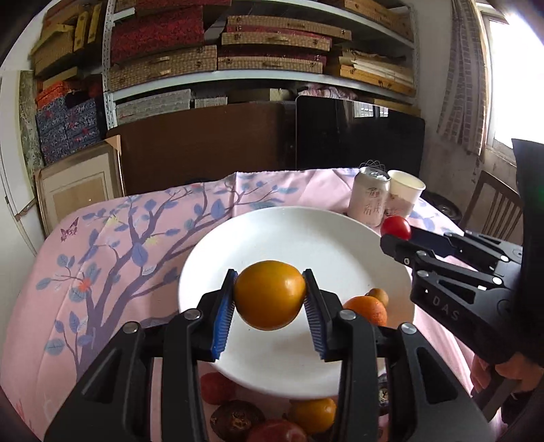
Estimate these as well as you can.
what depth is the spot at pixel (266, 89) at roughly 91.0 centimeters
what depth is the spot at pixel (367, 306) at roughly 15.5 centimeters
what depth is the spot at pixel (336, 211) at roughly 37.1 centimeters
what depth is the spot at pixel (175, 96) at roughly 79.8 centimeters
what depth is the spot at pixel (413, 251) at roughly 12.9 centimeters
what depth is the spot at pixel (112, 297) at roughly 19.9 centimeters
